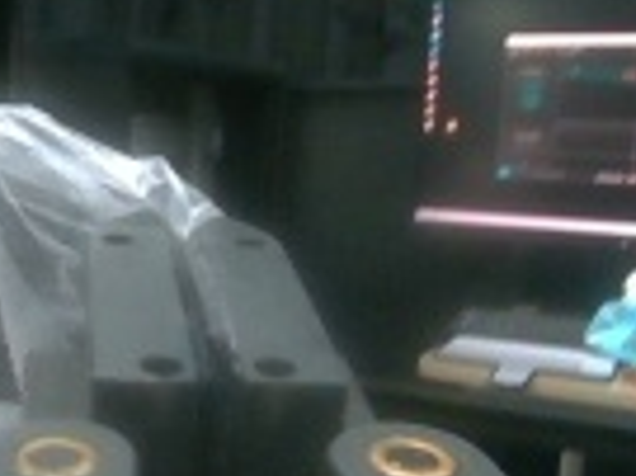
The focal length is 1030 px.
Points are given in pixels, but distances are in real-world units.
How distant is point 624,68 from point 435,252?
547mm

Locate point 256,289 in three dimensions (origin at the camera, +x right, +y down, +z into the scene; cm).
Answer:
(-0.6, 0.5, 9.8)

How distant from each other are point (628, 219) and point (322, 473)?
61.16 inches

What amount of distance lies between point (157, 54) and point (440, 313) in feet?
2.426

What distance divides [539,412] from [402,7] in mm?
1169

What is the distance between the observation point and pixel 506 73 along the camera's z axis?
1624 millimetres

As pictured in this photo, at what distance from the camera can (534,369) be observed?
1257mm

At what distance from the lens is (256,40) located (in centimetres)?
219.0

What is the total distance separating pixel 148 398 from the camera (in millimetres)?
80

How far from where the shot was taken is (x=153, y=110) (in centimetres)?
208.8

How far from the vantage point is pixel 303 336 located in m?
0.089

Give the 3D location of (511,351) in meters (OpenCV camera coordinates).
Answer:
(0.227, 0.140, 1.333)

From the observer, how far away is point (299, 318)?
9.3cm

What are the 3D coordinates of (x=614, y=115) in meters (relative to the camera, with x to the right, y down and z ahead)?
(0.404, -0.171, 1.574)

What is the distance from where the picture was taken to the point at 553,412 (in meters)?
1.090

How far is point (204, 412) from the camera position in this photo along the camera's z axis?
84 millimetres
